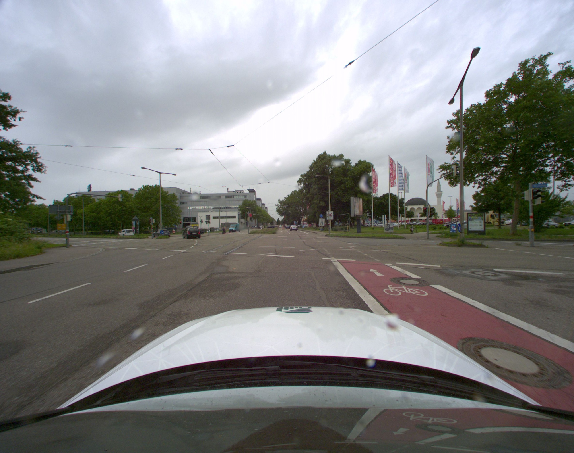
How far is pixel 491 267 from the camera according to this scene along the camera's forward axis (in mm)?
7112

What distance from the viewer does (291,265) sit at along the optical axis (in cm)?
804

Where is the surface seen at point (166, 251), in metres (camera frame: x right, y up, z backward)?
(-8.37, -1.75, -14.43)

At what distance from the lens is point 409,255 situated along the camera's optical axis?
1016 cm

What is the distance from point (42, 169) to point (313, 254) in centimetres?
4486

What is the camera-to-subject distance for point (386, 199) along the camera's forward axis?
170 ft

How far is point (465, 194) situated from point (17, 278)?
21304 millimetres

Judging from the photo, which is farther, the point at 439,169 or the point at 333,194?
the point at 333,194

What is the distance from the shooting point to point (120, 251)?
52.1ft

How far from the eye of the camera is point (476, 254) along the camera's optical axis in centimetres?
987

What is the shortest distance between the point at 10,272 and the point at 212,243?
41.0 ft

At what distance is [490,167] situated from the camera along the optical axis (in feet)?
69.5

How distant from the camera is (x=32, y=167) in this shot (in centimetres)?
3106

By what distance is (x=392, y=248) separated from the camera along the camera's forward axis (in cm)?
1292

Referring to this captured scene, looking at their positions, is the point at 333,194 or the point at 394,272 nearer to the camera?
the point at 394,272

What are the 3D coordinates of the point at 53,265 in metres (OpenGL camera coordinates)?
(-10.81, -1.83, -9.78)

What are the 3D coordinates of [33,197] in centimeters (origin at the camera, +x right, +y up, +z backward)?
(-3379, 360, -2822)

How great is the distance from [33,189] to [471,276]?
52.3 meters

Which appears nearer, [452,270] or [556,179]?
[452,270]

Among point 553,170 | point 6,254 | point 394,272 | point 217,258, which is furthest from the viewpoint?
point 553,170

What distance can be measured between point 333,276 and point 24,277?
10.4m

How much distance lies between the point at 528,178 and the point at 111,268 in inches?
1266

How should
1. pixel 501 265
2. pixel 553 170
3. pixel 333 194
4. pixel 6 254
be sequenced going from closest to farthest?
pixel 501 265, pixel 6 254, pixel 553 170, pixel 333 194
